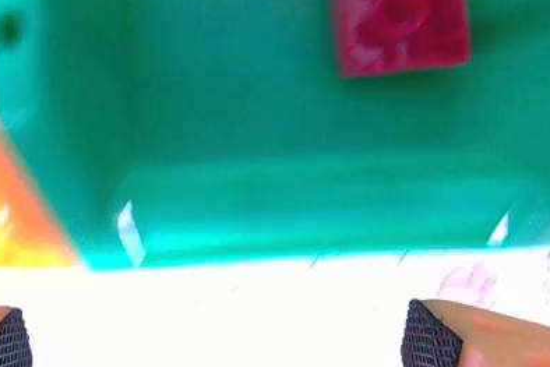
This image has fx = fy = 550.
Q: TCP to the smooth rectangular green bin at pixel (177, 80), side/vertical/depth components in centimetres? Roughly is fine.
A: left by 1, up by 1, forward by 9
